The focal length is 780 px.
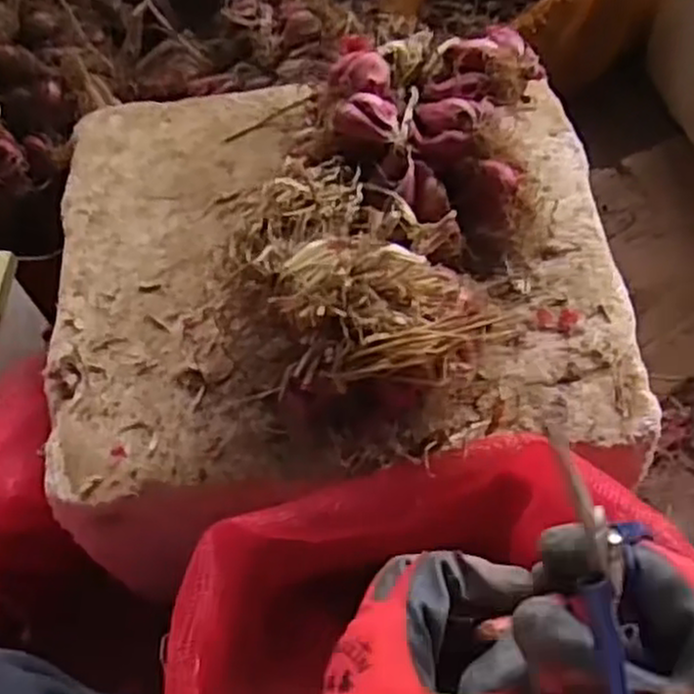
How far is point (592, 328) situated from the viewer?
58.5cm

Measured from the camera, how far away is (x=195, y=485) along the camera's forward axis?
544mm

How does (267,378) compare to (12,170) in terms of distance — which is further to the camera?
(12,170)

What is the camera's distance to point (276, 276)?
20.22 inches

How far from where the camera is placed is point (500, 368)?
0.578m

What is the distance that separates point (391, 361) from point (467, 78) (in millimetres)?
253

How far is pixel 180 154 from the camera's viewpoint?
2.293 feet

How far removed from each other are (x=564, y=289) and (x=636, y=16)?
70.4 centimetres

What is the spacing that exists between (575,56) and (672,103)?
15.5cm

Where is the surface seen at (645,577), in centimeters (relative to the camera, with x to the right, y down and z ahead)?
(11.5, 8.9, 29.4)

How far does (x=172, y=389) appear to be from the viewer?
57.8cm

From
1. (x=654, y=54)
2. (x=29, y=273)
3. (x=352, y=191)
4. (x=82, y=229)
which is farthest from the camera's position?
(x=654, y=54)

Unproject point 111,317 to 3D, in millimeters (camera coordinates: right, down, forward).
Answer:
(-184, -23, 613)

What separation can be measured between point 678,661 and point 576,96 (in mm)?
1023

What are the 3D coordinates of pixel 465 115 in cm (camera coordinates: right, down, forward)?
(8.6, -16.8, 56.9)

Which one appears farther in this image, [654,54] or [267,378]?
[654,54]

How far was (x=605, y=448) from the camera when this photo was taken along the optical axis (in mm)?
547

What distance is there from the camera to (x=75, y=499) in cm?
55.0

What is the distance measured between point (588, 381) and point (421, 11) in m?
0.835

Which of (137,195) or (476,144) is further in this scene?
(137,195)

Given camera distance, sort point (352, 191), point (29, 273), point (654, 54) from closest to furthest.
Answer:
point (352, 191)
point (29, 273)
point (654, 54)

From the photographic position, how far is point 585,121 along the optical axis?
1.104 metres

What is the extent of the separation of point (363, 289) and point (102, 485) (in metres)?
0.233
